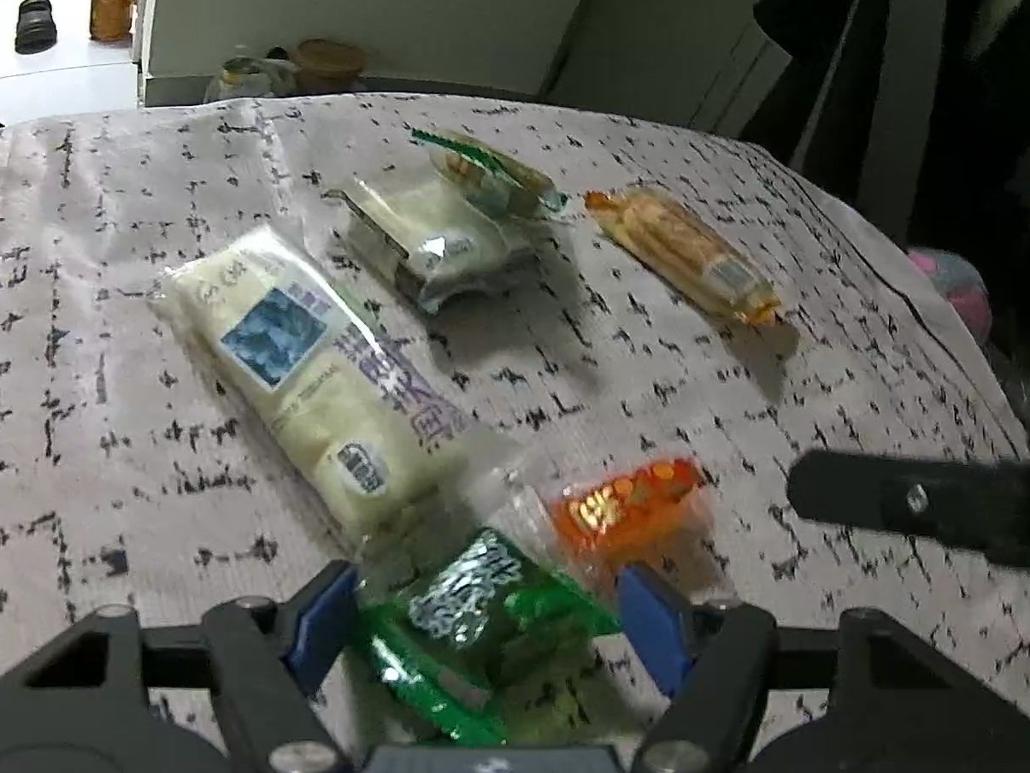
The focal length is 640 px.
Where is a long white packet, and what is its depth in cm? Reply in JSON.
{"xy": [361, 425], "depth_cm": 15.9}
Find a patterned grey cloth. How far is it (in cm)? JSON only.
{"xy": [25, 456], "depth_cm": 15.5}
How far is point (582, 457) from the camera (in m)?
0.224
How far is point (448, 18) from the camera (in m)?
1.162
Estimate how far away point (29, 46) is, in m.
1.029
